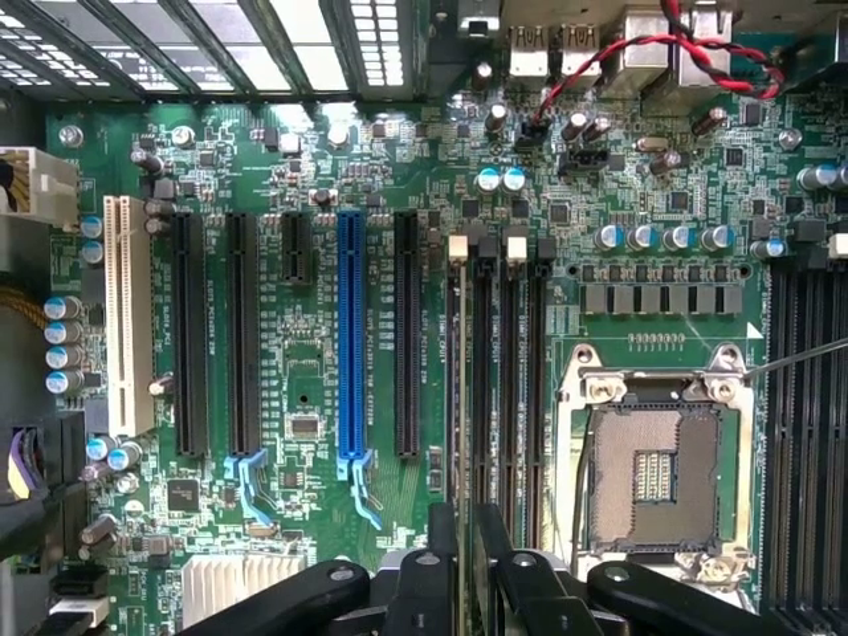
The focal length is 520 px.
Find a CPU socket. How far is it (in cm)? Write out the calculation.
Position in the image: (656, 469)
Edge pixels: (653, 408), (653, 551)
Apparent size = 551 - 408 = 143 px
Real size ~ 5.6 cm
Distance from the camera = focal length * real size / apparent size = 520 * 5.6 / 143 = 20.4 cm
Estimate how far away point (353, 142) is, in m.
0.197
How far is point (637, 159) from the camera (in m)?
0.197
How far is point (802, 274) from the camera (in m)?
0.196
